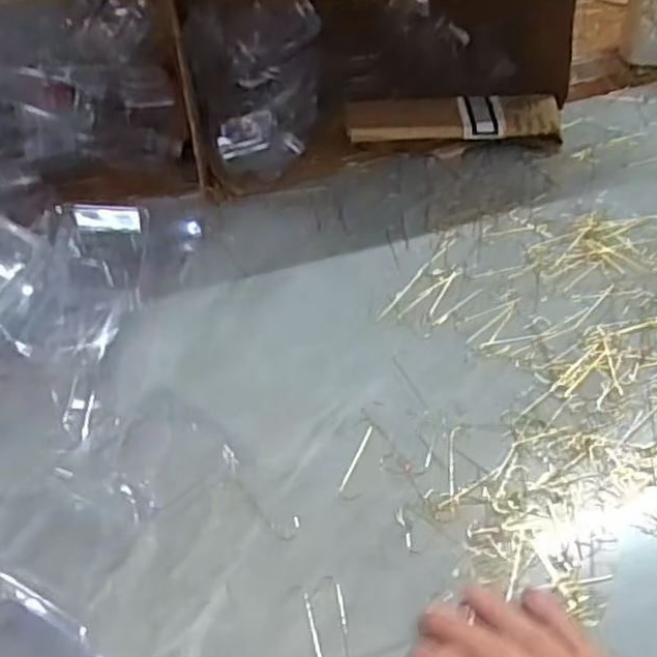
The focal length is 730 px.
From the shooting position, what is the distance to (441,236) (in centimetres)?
62.1

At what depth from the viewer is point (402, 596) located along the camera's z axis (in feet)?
1.263

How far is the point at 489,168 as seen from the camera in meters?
0.687

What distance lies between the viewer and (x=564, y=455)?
44.1 centimetres

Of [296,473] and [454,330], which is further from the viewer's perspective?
[454,330]

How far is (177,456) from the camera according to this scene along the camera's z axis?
481 mm

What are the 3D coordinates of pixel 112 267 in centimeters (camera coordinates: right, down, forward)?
(-15.5, -4.0, 58.4)

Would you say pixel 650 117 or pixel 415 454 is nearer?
pixel 415 454

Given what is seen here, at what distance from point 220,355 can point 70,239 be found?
0.441ft

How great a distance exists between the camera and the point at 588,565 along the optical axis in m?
0.385

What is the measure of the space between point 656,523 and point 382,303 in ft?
0.859

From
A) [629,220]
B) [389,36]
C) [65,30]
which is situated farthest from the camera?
[389,36]

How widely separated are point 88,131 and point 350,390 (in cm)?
36.9

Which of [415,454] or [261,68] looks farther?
[261,68]

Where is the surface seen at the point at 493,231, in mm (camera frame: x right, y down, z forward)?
(141, -79, 617)

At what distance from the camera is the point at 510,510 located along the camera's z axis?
41.5 cm

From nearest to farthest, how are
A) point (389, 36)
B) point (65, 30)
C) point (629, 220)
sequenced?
point (629, 220), point (65, 30), point (389, 36)

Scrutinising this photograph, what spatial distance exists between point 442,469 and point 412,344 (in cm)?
11.6

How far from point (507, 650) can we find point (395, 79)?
65.3cm

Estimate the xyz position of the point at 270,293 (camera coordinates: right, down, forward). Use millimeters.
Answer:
(-42, -24, 598)

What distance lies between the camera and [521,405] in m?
0.474

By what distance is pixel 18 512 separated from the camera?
0.465 metres

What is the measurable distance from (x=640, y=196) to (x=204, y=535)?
46.6 centimetres
